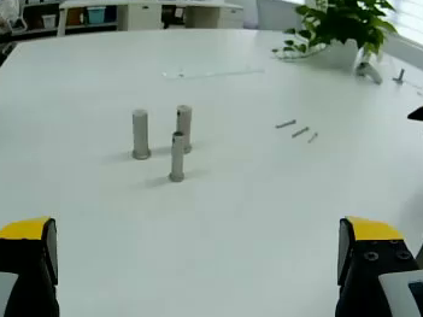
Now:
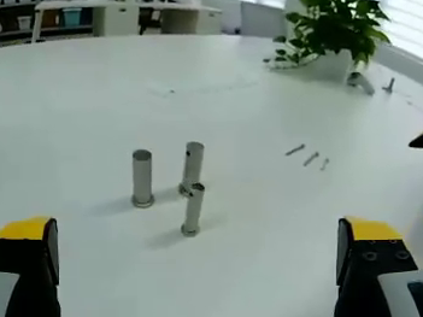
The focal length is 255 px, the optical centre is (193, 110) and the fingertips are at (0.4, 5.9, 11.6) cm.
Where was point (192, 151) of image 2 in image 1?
[182, 112]
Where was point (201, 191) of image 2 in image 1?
[191, 148]
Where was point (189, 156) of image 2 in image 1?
[180, 116]
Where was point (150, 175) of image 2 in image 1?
[147, 132]
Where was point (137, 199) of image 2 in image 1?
[137, 152]
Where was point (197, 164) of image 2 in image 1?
[187, 125]
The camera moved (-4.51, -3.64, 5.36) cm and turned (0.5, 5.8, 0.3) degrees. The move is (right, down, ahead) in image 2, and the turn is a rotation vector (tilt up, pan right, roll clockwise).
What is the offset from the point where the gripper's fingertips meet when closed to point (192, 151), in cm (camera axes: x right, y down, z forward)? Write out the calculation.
Match in image 1: (182, 112)
Lens distortion: small
Corrected for the turn = (182, 112) rotated by (-0.5, -5.8, -0.3) degrees = (156, 114)
Parallax in y = 114 - 151 = -37 px
Pixels from centre = 114 - 110 = 4 px
Depth = (focal length × move down - pixels from centre × move ahead) / parallax = (255 × (-3.64) - 4 × 5.36) / (-37) = (-928.2 - 21.44) / (-37) = -949.64 / (-37) = 25.7 cm
Right of the camera = (x - centre x) × depth / focal length = (192 - 193) × 25.7 / 255 = -0.1 cm
Down from the camera = (y - centre y) × depth / focal length = (151 - 110) × 25.7 / 255 = 4.1 cm
Offset = (right, down, depth) - fingertips = (-0.1, 4.1, 25.7) - (0.4, 5.9, 11.6) = (-0.5, -1.8, 14.1) cm
Between the fingers? no
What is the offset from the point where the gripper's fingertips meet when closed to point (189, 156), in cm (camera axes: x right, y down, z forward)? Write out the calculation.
Match in image 1: (180, 116)
Lens distortion: small
Corrected for the turn = (180, 116) rotated by (-0.5, -5.8, -0.3) degrees = (154, 118)
Parallax in y = 118 - 156 = -38 px
Pixels from centre = 118 - 110 = 8 px
Depth = (focal length × move down - pixels from centre × move ahead) / parallax = (255 × (-3.64) - 8 × 5.36) / (-38) = (-928.2 - 42.88) / (-38) = -971.08 / (-38) = 25.6 cm
Right of the camera = (x - centre x) × depth / focal length = (189 - 193) × 25.6 / 255 = -0.4 cm
Down from the camera = (y - centre y) × depth / focal length = (156 - 110) × 25.6 / 255 = 4.6 cm
Offset = (right, down, depth) - fingertips = (-0.4, 4.6, 25.6) - (0.4, 5.9, 11.6) = (-0.8, -1.3, 14.0) cm
Between the fingers? no
